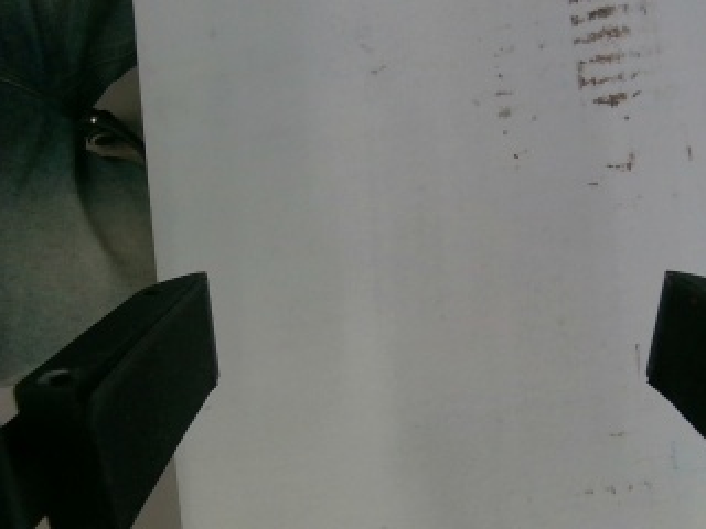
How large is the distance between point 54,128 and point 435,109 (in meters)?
0.349

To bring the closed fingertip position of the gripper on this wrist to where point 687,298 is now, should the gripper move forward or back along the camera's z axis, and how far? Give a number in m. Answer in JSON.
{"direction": "back", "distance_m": 0.028}

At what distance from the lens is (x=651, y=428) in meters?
0.230

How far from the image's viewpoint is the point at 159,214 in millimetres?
253

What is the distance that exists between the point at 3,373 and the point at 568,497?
400 millimetres

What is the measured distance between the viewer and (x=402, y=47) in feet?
0.796

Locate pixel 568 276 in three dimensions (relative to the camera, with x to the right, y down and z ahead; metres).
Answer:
(0.109, 0.006, 0.234)

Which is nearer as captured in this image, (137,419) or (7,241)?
(137,419)

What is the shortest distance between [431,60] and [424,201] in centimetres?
7.2

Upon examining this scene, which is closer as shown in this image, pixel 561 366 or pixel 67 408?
pixel 67 408

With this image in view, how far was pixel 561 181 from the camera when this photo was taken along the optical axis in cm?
23.5

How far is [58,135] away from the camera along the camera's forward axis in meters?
0.421

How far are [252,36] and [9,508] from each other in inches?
9.52

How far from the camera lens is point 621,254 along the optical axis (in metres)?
0.232

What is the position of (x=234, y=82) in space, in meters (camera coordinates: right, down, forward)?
(-0.060, -0.093, 0.250)

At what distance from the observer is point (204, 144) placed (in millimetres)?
251

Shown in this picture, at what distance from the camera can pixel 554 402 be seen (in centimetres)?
23.4

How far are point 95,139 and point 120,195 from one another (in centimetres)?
9.9

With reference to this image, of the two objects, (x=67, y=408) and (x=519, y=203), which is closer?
(x=67, y=408)

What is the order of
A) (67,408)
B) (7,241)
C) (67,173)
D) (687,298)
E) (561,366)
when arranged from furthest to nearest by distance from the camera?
(67,173) → (7,241) → (561,366) → (687,298) → (67,408)

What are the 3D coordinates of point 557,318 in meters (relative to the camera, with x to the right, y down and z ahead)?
(0.103, 0.027, 0.235)

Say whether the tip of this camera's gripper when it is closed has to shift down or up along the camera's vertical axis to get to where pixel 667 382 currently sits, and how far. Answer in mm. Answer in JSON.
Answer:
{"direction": "down", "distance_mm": 17}

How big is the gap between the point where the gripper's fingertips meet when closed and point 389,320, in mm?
132

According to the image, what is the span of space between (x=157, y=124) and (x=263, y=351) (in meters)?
0.129

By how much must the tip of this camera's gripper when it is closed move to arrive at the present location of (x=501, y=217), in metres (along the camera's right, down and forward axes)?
(0.058, -0.030, 0.126)

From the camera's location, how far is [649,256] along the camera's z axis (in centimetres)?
23.1

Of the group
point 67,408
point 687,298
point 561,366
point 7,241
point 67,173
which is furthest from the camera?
point 67,173
